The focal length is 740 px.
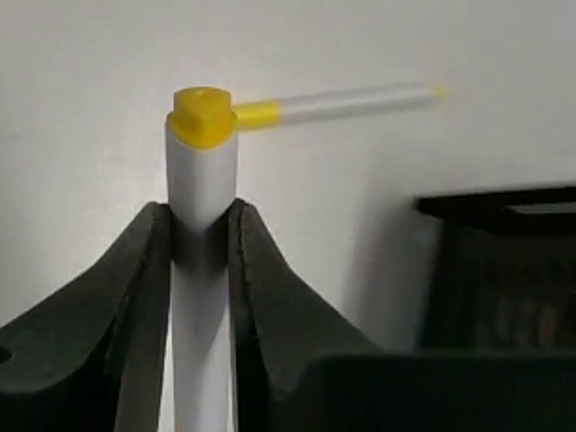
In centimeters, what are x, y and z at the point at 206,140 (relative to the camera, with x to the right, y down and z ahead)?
(-1.5, -1.4, 13.1)

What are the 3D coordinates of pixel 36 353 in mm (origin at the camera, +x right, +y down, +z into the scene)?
(-26, 14, 76)

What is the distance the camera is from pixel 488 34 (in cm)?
40.7

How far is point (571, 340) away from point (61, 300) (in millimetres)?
227

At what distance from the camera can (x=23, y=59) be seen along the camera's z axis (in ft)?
1.04

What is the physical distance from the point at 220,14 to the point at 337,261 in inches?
5.27

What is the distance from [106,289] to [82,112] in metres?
0.24

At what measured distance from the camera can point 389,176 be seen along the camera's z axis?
1.254ft

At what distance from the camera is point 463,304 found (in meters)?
0.35

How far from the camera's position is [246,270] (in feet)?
0.35

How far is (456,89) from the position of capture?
398mm

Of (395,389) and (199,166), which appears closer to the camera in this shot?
(395,389)

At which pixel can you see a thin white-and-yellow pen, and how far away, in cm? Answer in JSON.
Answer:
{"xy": [201, 300], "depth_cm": 15.3}

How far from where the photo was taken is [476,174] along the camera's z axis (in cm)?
40.1

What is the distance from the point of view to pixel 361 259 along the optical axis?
375 millimetres

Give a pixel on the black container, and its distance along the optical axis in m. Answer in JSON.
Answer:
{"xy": [573, 263], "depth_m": 0.284}

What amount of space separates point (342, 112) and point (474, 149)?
0.08 metres

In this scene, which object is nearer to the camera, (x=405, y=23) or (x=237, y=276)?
(x=237, y=276)

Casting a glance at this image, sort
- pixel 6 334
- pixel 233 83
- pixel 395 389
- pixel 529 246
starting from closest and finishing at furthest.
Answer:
pixel 395 389 → pixel 6 334 → pixel 529 246 → pixel 233 83
